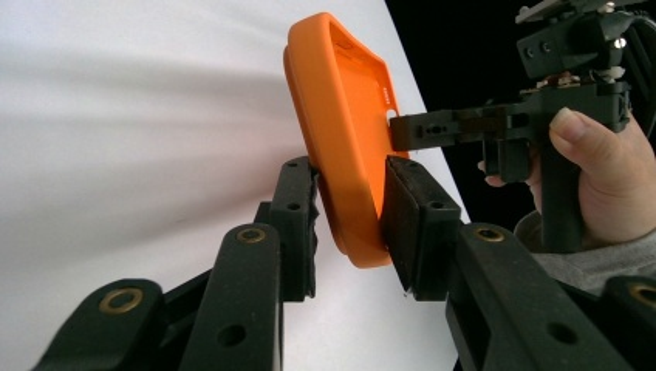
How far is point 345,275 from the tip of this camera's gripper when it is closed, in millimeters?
134

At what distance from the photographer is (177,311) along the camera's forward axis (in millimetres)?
63

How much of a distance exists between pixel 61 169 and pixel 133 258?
4.1 centimetres

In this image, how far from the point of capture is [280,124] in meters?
0.23

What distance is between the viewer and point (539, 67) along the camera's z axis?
0.723 ft

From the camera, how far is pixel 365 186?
105 mm

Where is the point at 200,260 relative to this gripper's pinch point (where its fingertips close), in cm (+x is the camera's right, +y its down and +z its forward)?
(-6.7, 2.7, 3.8)

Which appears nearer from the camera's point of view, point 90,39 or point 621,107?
point 90,39

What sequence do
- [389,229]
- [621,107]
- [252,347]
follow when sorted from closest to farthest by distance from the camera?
[252,347], [389,229], [621,107]

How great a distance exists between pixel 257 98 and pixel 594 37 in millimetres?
201

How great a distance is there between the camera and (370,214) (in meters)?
0.11

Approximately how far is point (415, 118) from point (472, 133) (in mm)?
36

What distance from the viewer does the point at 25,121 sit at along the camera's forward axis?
114 mm

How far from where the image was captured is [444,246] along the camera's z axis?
80 mm

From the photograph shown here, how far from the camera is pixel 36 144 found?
114 mm

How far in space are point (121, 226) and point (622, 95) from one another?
264 mm

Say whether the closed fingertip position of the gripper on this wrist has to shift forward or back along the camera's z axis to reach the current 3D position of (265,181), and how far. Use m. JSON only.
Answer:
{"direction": "forward", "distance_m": 0.087}

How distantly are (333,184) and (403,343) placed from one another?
21.4cm

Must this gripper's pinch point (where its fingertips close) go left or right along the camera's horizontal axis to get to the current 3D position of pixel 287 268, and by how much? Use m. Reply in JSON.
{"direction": "left", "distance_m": 0.020}

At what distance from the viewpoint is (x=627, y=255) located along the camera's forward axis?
0.21 m

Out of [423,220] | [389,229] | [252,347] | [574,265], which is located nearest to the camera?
[252,347]

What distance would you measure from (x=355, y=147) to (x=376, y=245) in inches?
1.26

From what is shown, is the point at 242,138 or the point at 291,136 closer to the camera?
the point at 242,138

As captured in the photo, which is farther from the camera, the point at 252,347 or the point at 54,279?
the point at 54,279

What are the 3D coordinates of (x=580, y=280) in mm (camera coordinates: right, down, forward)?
(175, 66, 227)

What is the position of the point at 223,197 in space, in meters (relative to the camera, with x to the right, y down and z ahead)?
(-0.052, 0.006, 0.172)

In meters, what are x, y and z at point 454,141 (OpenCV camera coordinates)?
(0.082, -0.028, 0.213)
